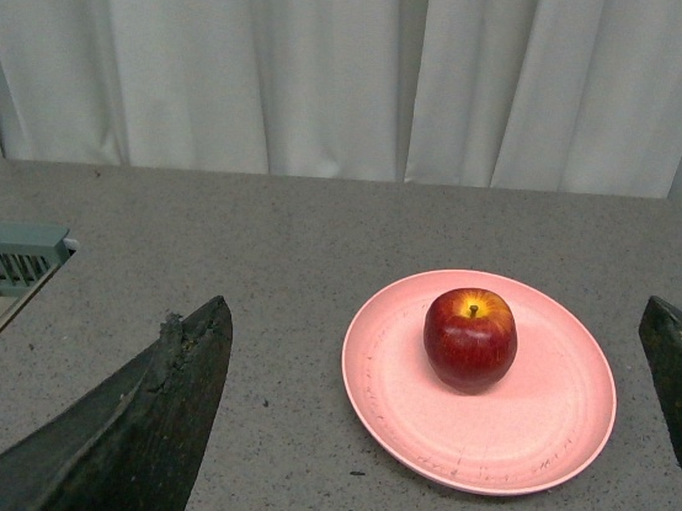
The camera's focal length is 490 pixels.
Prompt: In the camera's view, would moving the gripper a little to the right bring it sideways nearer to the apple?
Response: yes

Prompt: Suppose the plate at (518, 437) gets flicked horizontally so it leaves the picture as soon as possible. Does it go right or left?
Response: right

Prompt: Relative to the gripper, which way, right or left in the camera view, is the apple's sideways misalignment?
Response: right

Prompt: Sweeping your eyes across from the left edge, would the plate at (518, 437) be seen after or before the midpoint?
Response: after

